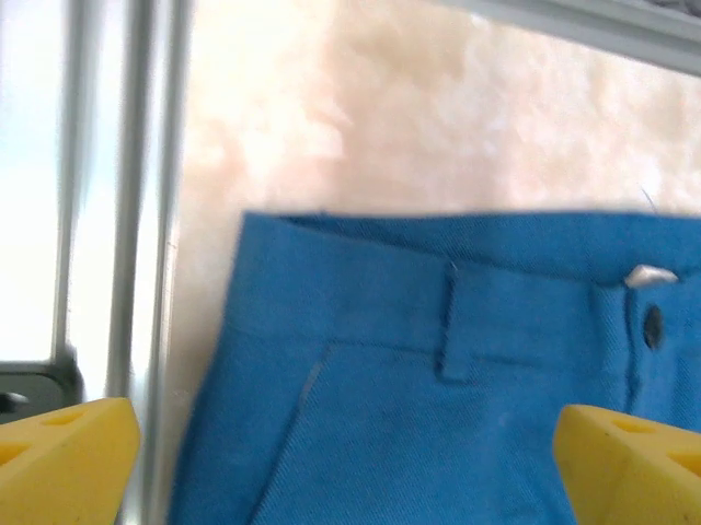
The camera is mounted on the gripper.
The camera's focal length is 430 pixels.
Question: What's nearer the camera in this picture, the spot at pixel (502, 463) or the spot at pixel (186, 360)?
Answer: spot at pixel (186, 360)

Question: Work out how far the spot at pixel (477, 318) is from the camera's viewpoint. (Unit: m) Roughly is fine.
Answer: 0.19

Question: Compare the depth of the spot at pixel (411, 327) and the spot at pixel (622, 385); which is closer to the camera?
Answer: spot at pixel (411, 327)

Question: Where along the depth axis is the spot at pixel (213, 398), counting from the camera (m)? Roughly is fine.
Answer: 0.16

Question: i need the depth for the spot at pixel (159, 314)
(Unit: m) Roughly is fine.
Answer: 0.15

